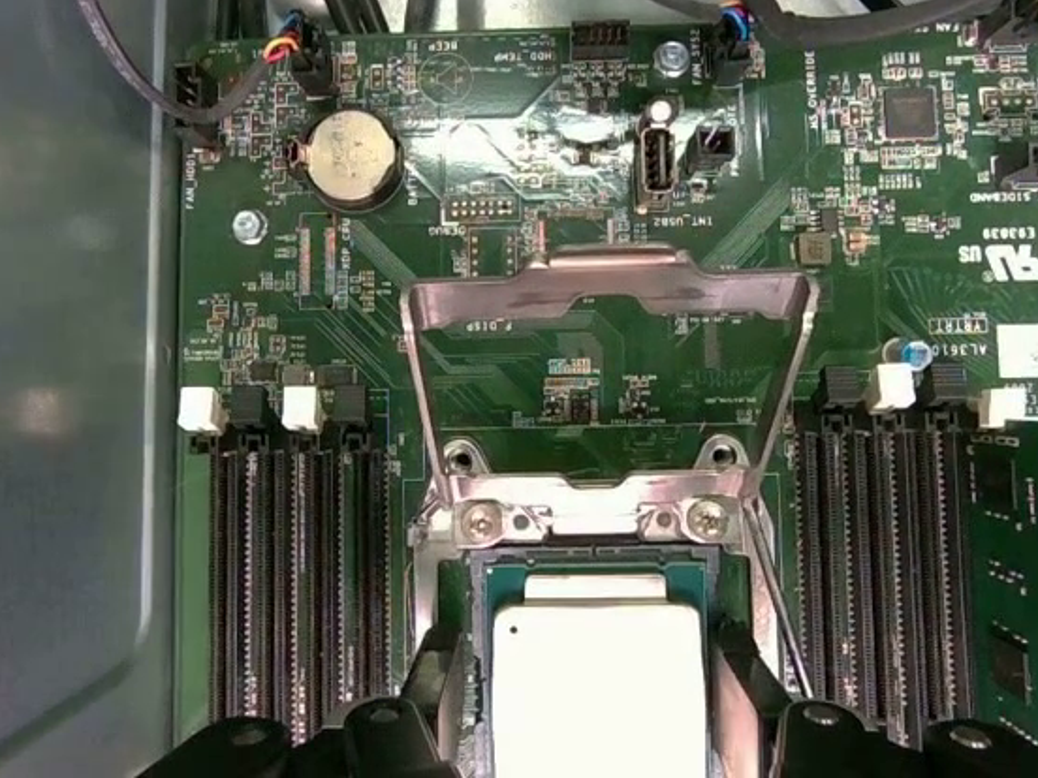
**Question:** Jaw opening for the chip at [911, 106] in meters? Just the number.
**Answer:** 0.011

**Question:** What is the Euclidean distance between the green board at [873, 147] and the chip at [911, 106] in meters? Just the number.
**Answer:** 0.012

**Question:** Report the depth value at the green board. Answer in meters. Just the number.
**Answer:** 0.163

